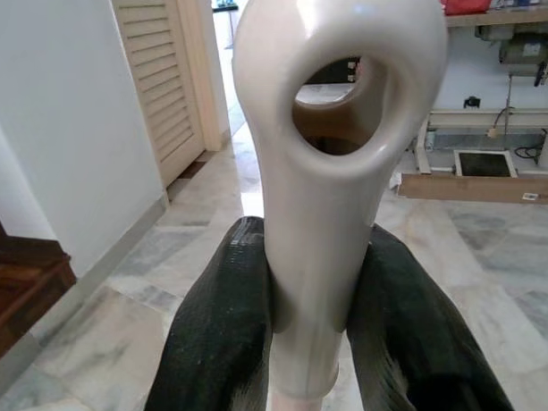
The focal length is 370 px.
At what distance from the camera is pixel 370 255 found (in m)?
0.08

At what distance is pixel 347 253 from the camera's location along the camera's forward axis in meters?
0.07

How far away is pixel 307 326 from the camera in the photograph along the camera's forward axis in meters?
0.08

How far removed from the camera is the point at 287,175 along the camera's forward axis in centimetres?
6.0

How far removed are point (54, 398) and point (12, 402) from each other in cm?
11.0

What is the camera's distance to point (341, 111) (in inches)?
2.58

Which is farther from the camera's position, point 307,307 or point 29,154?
point 29,154

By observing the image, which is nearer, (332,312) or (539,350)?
(332,312)

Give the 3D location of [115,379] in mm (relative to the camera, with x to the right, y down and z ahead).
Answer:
(-435, 479, 1006)

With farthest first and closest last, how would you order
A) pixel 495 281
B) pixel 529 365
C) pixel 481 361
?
1. pixel 495 281
2. pixel 529 365
3. pixel 481 361

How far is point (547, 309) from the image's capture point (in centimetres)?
107.9

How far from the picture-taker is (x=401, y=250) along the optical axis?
0.08m

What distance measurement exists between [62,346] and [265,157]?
1.32m

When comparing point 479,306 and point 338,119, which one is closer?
point 338,119

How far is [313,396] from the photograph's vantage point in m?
0.12

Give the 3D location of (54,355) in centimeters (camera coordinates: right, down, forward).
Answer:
(-65.6, 44.9, 109.8)

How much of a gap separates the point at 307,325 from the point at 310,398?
0.154 feet

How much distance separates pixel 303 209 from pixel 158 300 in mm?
1305

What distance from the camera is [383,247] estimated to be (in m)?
0.08

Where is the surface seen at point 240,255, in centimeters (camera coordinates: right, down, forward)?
(-0.7, 1.0, 7.5)

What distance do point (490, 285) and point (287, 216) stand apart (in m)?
1.34

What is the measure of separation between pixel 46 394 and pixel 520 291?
1.43 meters

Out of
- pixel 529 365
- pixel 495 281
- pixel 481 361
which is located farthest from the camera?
pixel 495 281
